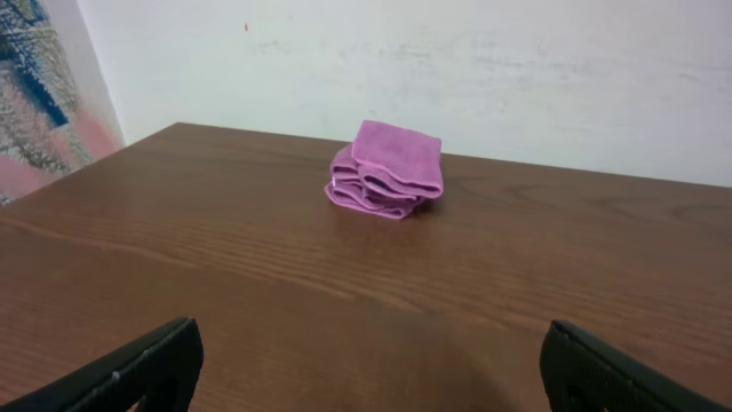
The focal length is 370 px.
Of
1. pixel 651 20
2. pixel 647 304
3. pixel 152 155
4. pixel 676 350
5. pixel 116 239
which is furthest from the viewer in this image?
pixel 152 155

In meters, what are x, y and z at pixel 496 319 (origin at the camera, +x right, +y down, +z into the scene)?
(0.110, 0.097, 0.318)

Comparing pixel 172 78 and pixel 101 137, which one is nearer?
pixel 172 78

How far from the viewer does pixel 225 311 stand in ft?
1.05

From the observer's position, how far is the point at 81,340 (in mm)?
294

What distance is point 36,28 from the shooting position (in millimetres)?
644

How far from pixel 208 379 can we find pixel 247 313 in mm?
65

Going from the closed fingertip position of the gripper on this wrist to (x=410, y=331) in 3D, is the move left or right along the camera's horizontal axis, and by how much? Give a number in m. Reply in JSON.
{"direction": "right", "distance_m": 0.035}

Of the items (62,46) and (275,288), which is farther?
(62,46)

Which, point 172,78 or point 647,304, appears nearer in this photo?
point 647,304

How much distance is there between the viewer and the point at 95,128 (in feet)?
2.55

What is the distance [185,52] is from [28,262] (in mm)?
467

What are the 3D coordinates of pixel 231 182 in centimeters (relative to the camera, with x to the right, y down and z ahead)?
(-19.4, -3.5, 52.5)

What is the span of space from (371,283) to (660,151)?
506 millimetres

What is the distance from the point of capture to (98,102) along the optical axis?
772mm

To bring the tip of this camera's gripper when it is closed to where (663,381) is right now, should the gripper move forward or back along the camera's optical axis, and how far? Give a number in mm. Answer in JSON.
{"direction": "back", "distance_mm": 32}

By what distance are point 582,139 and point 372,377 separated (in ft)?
1.66

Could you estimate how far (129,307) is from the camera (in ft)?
1.06

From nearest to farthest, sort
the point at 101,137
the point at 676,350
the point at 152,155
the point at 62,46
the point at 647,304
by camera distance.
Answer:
the point at 676,350, the point at 647,304, the point at 152,155, the point at 62,46, the point at 101,137

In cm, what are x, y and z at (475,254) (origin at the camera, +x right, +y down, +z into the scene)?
(11.3, 5.0, 39.5)

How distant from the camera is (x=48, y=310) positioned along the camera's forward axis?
0.32m

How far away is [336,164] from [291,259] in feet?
0.41

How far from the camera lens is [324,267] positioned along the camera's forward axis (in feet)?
1.22

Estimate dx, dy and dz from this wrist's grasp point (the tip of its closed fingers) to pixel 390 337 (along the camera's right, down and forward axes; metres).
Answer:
(0.019, 0.072, 0.207)

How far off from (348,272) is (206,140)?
439 mm

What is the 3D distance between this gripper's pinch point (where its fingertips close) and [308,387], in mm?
197

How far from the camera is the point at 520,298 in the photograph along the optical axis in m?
0.34
